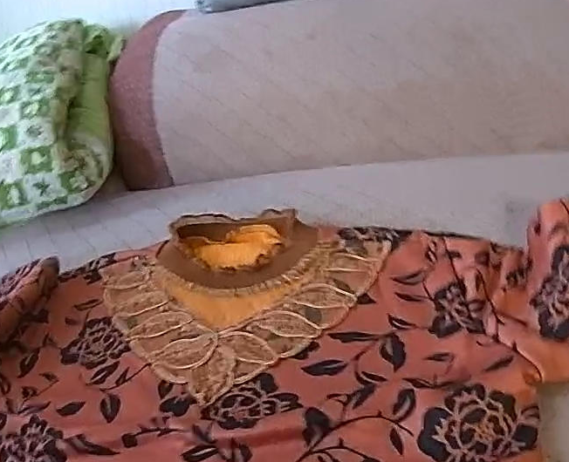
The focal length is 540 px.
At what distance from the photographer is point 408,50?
0.695 metres

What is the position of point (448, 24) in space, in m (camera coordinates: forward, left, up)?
(0.691, -0.224, 0.297)

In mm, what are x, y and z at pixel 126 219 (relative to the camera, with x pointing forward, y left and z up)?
(684, 206, 19)

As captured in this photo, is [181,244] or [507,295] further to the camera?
[181,244]

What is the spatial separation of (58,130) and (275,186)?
30.7 centimetres

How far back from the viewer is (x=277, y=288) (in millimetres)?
481

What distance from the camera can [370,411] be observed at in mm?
330

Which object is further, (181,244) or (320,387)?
(181,244)

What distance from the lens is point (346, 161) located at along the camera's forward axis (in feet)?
2.417

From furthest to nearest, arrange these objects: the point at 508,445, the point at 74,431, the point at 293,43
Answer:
1. the point at 293,43
2. the point at 74,431
3. the point at 508,445

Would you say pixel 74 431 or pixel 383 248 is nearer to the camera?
pixel 74 431

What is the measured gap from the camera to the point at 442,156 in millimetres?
713

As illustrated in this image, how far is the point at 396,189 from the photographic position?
2.019 ft

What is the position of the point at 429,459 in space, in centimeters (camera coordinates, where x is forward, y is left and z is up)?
(30.4, -9.2, -14.1)

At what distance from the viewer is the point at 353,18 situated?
71.8 centimetres

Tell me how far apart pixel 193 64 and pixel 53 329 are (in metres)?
0.438

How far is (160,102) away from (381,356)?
1.722ft

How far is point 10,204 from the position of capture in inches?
26.24

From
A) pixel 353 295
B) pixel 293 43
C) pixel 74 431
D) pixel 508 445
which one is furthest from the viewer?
pixel 293 43

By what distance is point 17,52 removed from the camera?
76.2 cm

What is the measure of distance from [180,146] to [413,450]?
22.46 inches

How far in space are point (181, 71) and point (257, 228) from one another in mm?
330

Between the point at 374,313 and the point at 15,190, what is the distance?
1.667 ft
